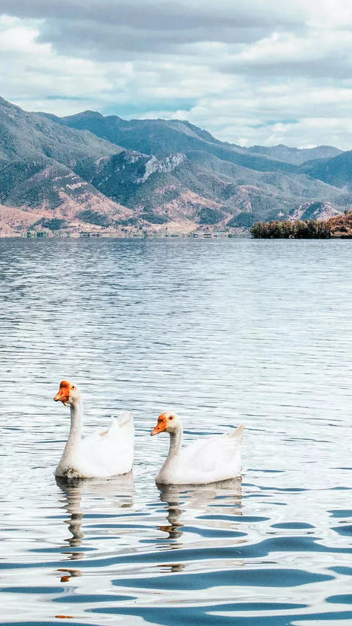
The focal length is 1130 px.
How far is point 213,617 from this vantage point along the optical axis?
12.8 m

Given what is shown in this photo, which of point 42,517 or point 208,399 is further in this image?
point 208,399

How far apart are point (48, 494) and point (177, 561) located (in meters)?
5.19

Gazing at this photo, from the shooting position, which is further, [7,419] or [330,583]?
[7,419]

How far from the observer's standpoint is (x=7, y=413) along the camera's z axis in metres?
29.3

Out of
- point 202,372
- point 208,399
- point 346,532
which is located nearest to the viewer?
point 346,532

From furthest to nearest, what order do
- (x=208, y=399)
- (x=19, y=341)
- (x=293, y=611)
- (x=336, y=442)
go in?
(x=19, y=341) → (x=208, y=399) → (x=336, y=442) → (x=293, y=611)

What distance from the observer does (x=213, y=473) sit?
2119 centimetres

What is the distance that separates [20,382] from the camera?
35484 millimetres

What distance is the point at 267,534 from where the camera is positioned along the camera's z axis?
17470mm

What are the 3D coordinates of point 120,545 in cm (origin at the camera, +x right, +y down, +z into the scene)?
(-83, 345, 1675)

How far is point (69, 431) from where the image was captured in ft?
82.8

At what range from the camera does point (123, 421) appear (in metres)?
22.6

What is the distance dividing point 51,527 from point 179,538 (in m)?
2.09

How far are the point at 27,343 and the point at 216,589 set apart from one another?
33989 mm

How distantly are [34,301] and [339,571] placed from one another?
6228cm

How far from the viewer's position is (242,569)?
15.3 meters

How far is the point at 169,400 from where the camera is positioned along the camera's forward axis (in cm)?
3205

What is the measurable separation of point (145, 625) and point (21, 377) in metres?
24.7

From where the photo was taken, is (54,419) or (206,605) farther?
(54,419)

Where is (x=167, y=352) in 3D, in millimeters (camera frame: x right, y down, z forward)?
(-322, 1556, 44356)

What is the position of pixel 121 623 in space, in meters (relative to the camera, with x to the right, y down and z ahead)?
(-0.60, 3.44, 12.50)

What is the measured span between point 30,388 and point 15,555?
1867 cm
